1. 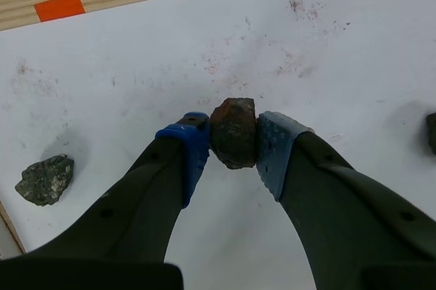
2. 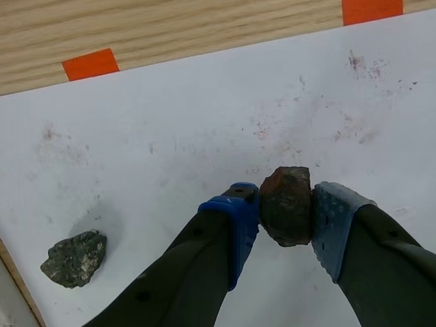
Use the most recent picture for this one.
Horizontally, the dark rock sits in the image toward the left.
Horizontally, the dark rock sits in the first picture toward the left.
